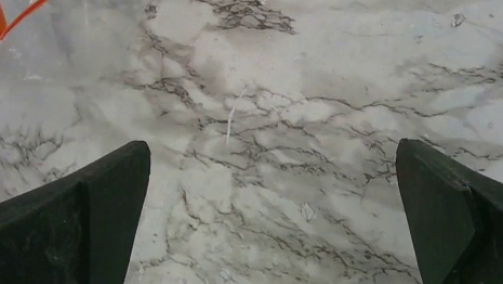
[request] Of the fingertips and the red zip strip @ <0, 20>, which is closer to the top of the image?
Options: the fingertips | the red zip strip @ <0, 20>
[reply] the red zip strip @ <0, 20>
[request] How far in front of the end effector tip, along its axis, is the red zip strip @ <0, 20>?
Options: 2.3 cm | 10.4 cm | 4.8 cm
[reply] 10.4 cm
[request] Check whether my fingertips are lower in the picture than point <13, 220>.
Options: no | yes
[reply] no
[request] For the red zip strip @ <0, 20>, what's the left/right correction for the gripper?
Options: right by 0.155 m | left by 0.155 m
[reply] left by 0.155 m
